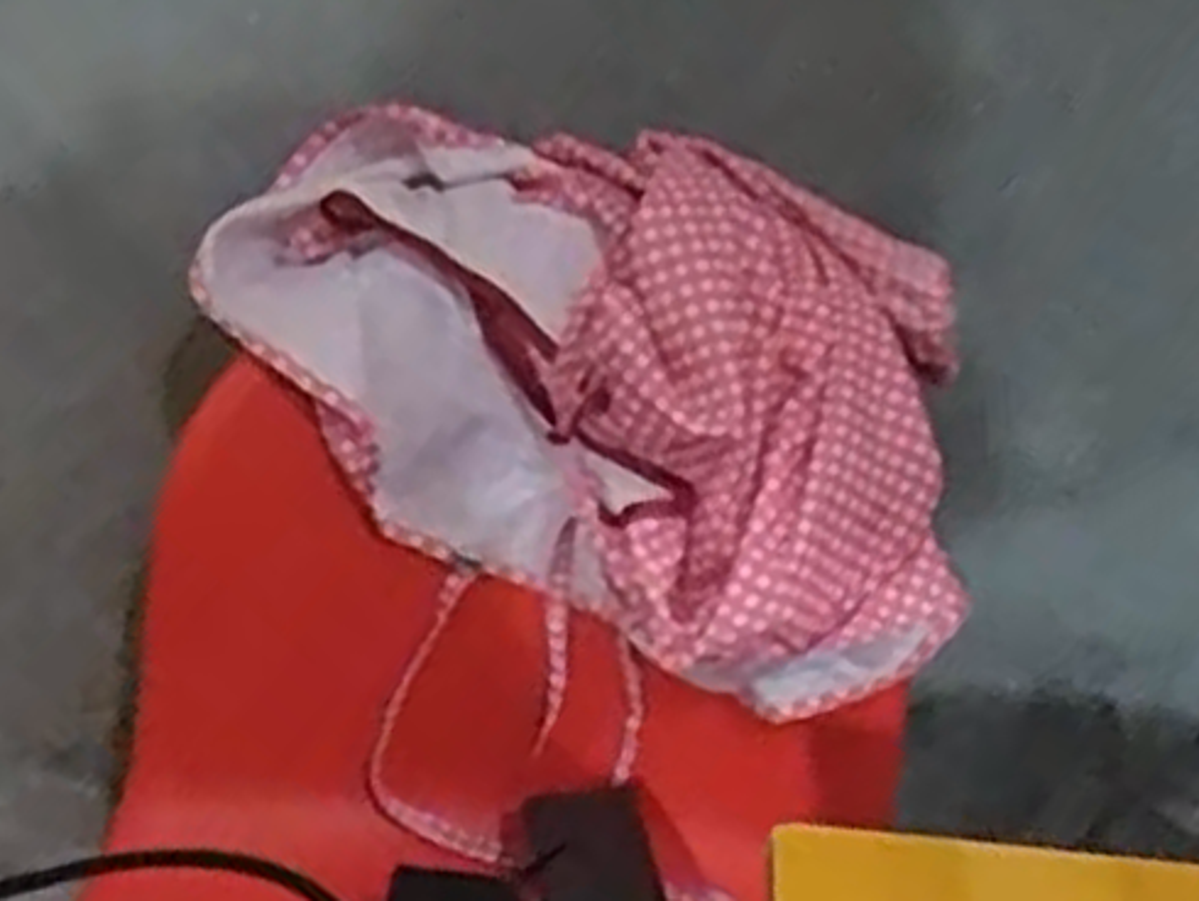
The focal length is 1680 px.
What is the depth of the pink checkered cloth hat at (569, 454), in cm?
69.3
